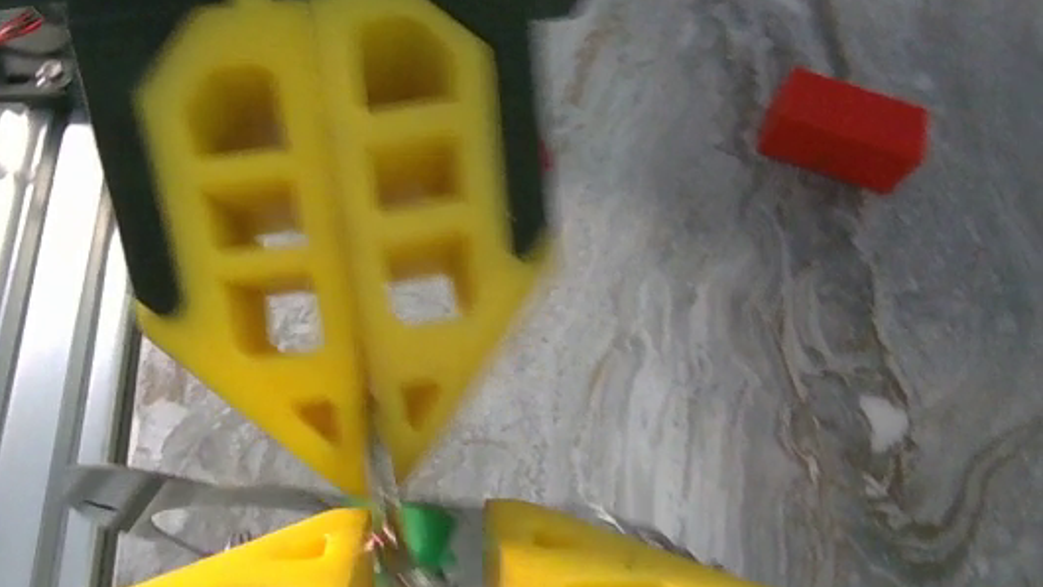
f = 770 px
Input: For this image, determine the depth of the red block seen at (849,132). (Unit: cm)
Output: I'd estimate 32.4 centimeters.
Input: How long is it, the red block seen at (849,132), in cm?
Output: I'd put the red block seen at (849,132) at 6.4 centimeters.
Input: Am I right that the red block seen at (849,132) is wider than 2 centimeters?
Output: Yes.
